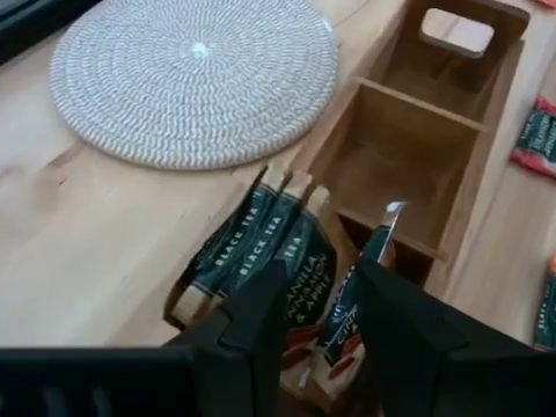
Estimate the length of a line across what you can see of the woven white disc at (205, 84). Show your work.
True span ≈ 18.4 cm
Edge pixels: (51, 84), (335, 84)
Span in the image = 335 − 51 = 284 px
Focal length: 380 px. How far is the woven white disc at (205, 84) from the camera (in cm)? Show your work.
Distance from the camera = focal length × true span / span in the image = 380 × 18.4 / 284 = 24.6 cm
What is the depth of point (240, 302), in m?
0.077
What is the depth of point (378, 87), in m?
0.194
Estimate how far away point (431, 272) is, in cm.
14.4
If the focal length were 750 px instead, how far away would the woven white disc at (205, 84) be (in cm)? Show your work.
Distance from the camera = focal length × true span / span in the image = 750 × 18.4 / 284 = 48.6 cm
